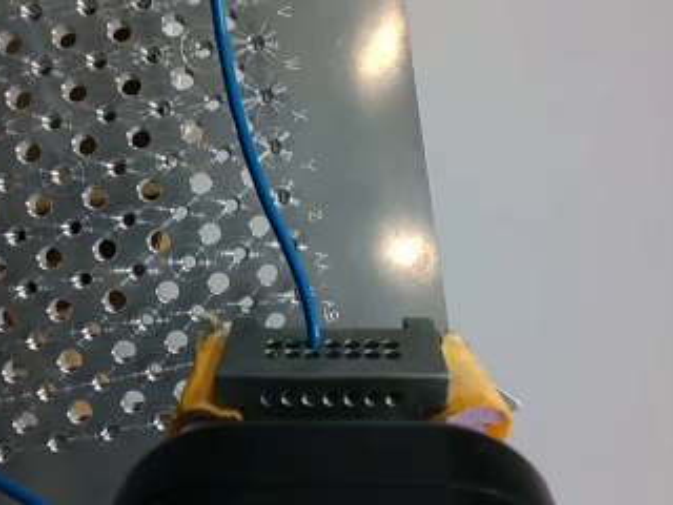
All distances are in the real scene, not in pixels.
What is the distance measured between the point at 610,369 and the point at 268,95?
0.200m

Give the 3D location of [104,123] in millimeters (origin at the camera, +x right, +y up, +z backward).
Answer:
(-88, 49, -239)

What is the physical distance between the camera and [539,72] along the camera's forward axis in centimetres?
28.8

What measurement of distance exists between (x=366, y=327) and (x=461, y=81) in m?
0.116

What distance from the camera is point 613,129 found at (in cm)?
29.6

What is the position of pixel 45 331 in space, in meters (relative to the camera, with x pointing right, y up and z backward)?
(-0.110, -0.030, -0.237)

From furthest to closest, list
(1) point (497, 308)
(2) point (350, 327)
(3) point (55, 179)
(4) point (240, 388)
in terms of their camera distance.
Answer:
1. (1) point (497, 308)
2. (2) point (350, 327)
3. (3) point (55, 179)
4. (4) point (240, 388)

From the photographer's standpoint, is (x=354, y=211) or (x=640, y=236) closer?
(x=354, y=211)

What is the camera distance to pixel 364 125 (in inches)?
10.14

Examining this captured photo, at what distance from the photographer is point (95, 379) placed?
0.789 ft

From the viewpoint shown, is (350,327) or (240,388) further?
(350,327)

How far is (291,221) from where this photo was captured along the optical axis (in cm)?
25.3

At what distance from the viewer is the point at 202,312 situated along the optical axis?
24.8cm

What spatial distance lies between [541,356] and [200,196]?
16.9 cm

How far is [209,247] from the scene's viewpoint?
0.811 feet

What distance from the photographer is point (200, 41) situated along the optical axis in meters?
0.245

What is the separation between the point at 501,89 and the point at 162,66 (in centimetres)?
14.5

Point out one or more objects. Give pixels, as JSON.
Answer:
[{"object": "black connector", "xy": [331, 367]}, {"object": "blue cable", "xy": [255, 167]}]
